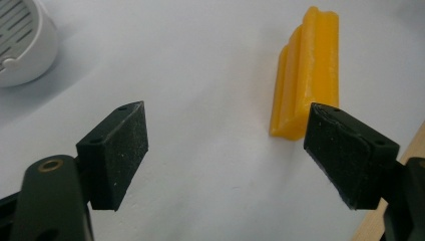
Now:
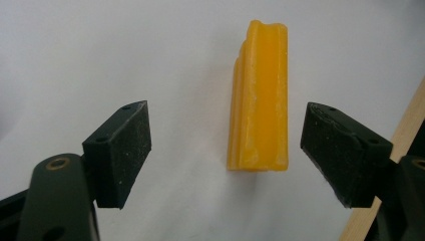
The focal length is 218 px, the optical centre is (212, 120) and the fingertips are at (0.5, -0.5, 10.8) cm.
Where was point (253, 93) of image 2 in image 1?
[312, 56]
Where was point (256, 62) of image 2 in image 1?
[314, 35]
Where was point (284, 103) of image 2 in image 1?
[336, 68]
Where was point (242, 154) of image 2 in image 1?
[301, 100]
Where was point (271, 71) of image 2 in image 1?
[325, 44]
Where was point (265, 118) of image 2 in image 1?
[320, 76]
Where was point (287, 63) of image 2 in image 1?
[337, 41]
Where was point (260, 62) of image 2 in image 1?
[317, 36]
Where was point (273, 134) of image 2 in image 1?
[327, 88]
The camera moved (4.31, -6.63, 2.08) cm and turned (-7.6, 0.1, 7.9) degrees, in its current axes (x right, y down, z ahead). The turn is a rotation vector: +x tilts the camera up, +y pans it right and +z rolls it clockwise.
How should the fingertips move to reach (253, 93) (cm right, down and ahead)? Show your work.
In image 1: (312, 56)
Lens distortion: small
Corrected for the turn = (312, 56) rotated by (7.6, -0.1, -7.9) degrees = (305, 9)
Parallax in y = 9 - 93 = -84 px
Pixels from centre = 9 - 120 = -111 px
Depth = (focal length * move down - pixels from centre * move ahead) / parallax = (218 * (-6.63) - (-111) * 2.08) / (-84) = (-1445.34 - (-230.88)) / (-84) = -1214.46 / (-84) = 14.5 cm
Right of the camera = (x - centre x) * depth / focal length = (253 - 212) * 14.5 / 218 = 2.7 cm
Down from the camera = (y - centre y) * depth / focal length = (93 - 120) * 14.5 / 218 = -1.8 cm
From the fingertips = (right, down, depth) - fingertips = (2.7, -1.8, 14.5) - (0.5, -0.5, 10.8) = (2.2, -1.3, 3.7) cm
Would the fingertips close on that exact spot? no
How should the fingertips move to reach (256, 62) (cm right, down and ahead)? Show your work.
In image 1: (314, 35)
Lens distortion: small
Corrected for the turn = (314, 35) rotated by (7.6, -0.1, -7.9) degrees = (305, -15)
Parallax in y = -15 - 62 = -77 px
Pixels from centre = -15 - 120 = -135 px
Depth = (focal length * move down - pixels from centre * move ahead) / parallax = (218 * (-6.63) - (-135) * 2.08) / (-77) = (-1445.34 - (-280.8)) / (-77) = -1164.54 / (-77) = 15.1 cm
Right of the camera = (x - centre x) * depth / focal length = (256 - 212) * 15.1 / 218 = 3.0 cm
Down from the camera = (y - centre y) * depth / focal length = (62 - 120) * 15.1 / 218 = -4.0 cm
From the fingertips = (right, down, depth) - fingertips = (3.0, -4.0, 15.1) - (0.5, -0.5, 10.8) = (2.5, -3.5, 4.3) cm
Would the fingertips close on that exact spot? no
